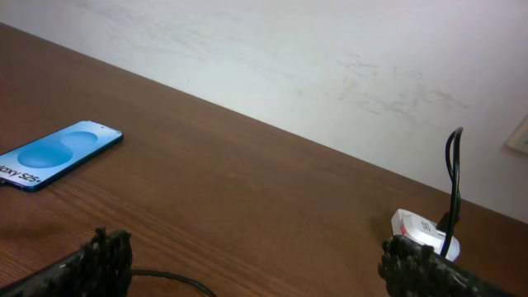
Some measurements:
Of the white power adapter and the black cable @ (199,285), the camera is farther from the white power adapter.
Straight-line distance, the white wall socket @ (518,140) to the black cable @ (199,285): 62.6 centimeters.
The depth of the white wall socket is 50.9 centimeters.
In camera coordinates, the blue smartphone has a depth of 31.7 centimeters.
